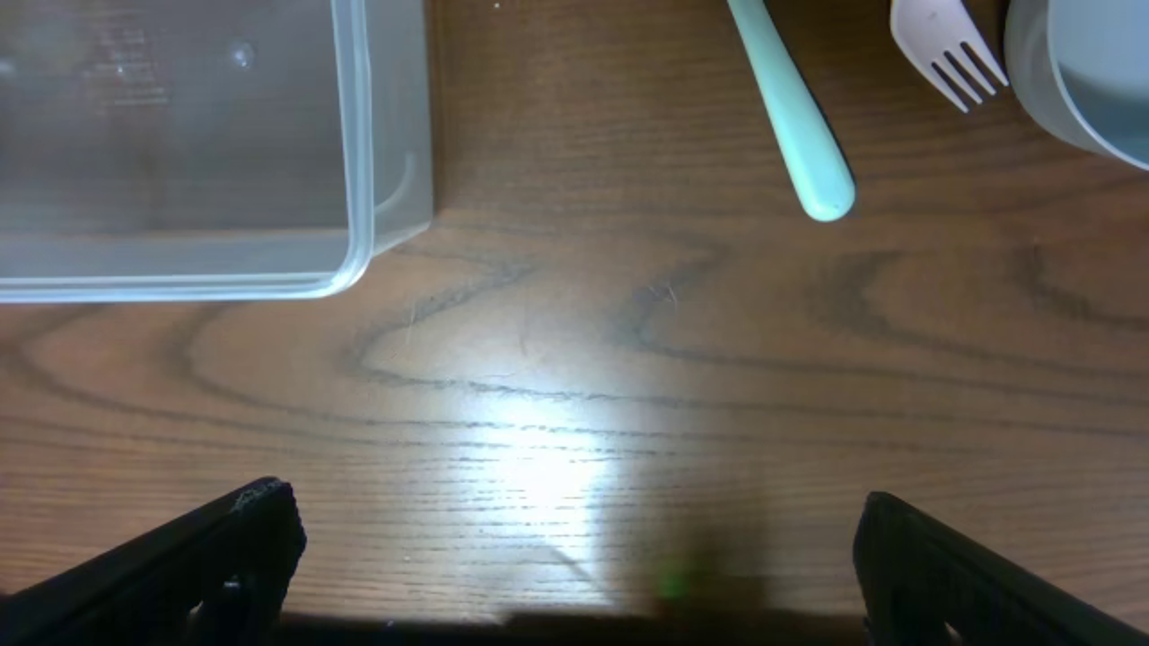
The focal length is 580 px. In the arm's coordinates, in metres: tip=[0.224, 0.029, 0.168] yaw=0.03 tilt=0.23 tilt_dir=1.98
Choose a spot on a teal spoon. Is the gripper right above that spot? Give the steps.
Teal spoon: pixel (812, 153)
Going straight down, the gripper lands at: (605, 313)
Error right in the image ~ 0.084 m
Error up in the image ~ 0.071 m
Image right, in the arm's axes = (cos(yaw), sin(yaw)) = (cos(0.03), sin(0.03)) = (1.000, 0.030)
Image up, in the arm's axes = (-sin(yaw), cos(yaw)) = (-0.030, 1.000)
Move = error right * image right + error up * image up = 0.084 * (1.000, 0.030) + 0.071 * (-0.030, 1.000) = (0.082, 0.074) m
Goal = tip + move = (0.224, 0.029) + (0.082, 0.074) = (0.306, 0.103) m
Distance to move = sqrt(0.082**2 + 0.074**2) = 0.110 m
Lined up (within 0.02 m)? 0.110 >= 0.02, so no
